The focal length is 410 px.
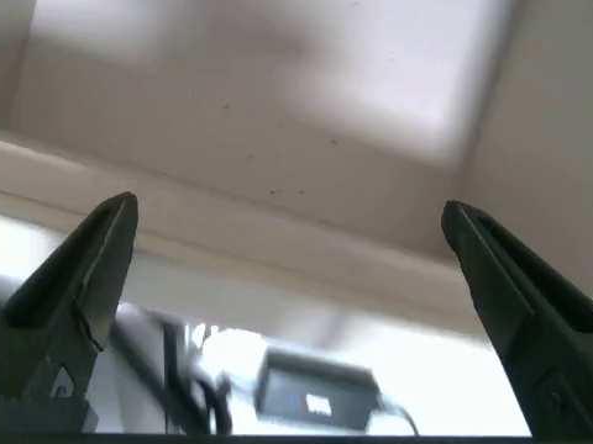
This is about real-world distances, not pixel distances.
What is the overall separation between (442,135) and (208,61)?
18.4cm

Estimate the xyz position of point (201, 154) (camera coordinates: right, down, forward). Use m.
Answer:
(-0.069, -0.049, 0.287)

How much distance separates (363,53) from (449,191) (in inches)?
4.82

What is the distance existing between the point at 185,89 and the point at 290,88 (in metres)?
0.076

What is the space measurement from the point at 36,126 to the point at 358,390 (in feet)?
1.933

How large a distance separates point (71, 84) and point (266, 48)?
13.9 centimetres

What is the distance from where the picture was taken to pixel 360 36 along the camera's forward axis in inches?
11.83

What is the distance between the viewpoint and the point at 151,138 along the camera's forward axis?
0.916 feet

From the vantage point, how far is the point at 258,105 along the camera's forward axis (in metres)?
0.294

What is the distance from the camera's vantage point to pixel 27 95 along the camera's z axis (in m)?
0.261

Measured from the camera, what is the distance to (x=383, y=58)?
305 mm

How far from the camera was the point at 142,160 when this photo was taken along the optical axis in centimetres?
27.8

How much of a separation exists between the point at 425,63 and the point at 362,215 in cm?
12.4

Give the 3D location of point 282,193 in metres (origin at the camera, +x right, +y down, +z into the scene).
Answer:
(-0.011, -0.021, 0.295)

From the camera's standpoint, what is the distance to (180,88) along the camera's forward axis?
11.12 inches

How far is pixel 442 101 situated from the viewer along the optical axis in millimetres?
312

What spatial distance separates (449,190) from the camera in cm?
31.7

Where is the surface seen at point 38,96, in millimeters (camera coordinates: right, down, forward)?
(-177, -86, 261)
